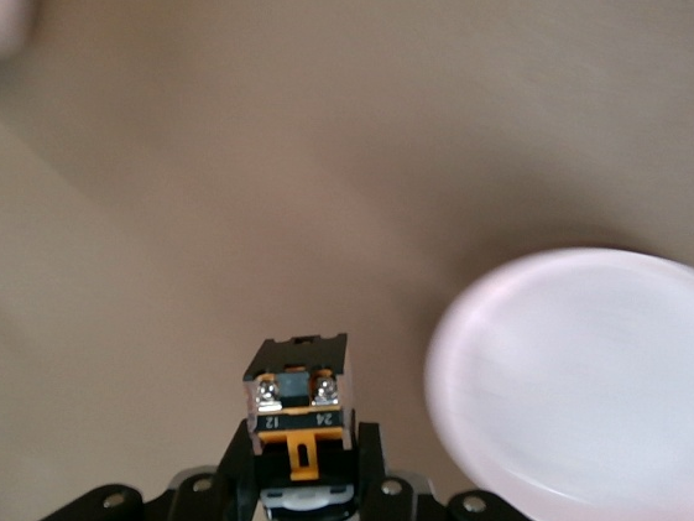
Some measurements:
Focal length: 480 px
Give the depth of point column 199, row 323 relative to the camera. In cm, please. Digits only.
40.3
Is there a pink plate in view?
Yep.
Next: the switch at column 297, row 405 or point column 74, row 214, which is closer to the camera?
switch at column 297, row 405
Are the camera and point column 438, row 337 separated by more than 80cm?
Nope.
